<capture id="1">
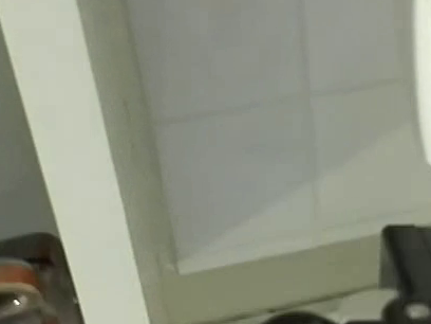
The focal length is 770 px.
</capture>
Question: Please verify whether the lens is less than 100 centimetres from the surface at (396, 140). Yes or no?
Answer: yes

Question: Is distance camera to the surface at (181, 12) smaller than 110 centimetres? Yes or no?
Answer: yes

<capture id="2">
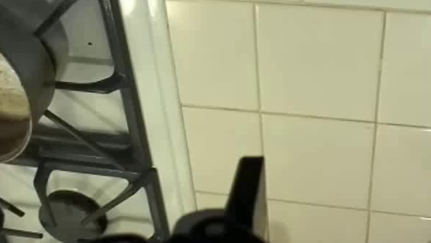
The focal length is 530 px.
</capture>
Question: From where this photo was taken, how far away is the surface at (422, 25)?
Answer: It's about 40.7 centimetres away.

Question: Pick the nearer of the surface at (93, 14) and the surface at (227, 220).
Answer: It's the surface at (227, 220).

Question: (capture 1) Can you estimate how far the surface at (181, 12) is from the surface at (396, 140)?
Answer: roughly 18.5 centimetres

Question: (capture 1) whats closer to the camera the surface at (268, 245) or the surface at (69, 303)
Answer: Looks like the surface at (69, 303).

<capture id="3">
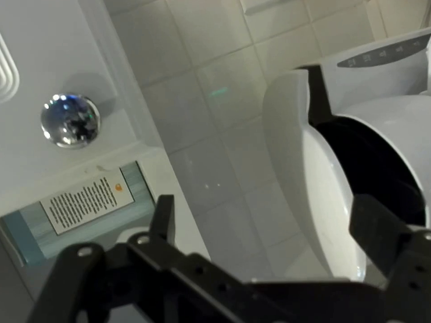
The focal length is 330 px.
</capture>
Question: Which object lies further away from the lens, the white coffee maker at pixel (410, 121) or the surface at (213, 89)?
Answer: That would be the surface at (213, 89).

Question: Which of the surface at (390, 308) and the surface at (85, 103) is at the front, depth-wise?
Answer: The surface at (390, 308) sits closer.

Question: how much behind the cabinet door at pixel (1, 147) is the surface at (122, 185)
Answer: The surface at (122, 185) is 13.8 centimetres farther back.

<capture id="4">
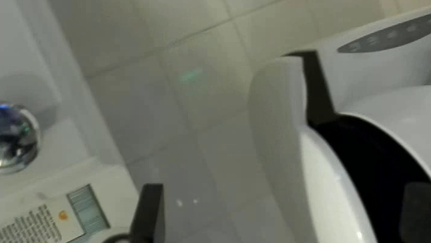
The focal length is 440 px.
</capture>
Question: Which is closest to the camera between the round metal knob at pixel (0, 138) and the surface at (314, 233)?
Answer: The round metal knob at pixel (0, 138) is closest.

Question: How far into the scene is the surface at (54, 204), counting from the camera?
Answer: The surface at (54, 204) sits about 31.7 centimetres away.

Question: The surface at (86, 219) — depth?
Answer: The surface at (86, 219) sits about 32.6 centimetres away.

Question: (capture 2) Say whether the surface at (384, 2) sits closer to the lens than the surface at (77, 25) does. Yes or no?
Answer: yes

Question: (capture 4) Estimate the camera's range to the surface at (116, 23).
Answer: It's 52.5 centimetres away.

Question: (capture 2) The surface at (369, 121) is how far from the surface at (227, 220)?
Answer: Roughly 37.8 centimetres.

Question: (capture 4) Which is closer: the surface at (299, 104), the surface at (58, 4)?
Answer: The surface at (299, 104), by the look of it.

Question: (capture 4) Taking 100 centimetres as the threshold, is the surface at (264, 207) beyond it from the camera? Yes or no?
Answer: no

